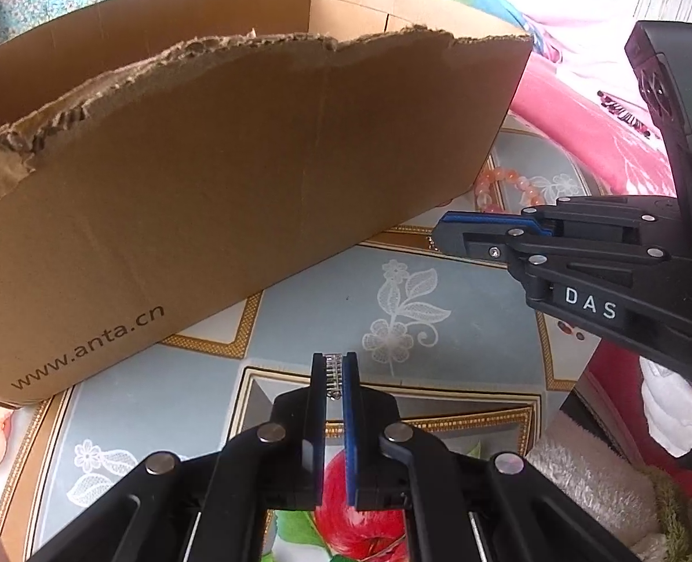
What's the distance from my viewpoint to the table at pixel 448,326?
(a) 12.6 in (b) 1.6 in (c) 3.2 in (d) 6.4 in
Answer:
d
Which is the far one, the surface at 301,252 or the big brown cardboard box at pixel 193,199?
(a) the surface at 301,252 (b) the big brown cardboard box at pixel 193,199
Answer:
a
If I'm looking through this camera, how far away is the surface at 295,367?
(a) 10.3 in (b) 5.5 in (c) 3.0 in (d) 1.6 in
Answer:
b
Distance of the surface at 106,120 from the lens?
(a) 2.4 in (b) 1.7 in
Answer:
a
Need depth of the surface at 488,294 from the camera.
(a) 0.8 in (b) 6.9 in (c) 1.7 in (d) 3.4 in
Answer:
b
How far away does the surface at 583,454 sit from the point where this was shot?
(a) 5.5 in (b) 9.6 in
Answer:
a
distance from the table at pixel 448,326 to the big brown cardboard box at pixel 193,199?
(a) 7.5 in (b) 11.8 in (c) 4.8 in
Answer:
c
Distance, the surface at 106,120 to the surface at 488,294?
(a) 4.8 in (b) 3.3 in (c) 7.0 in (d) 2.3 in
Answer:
c
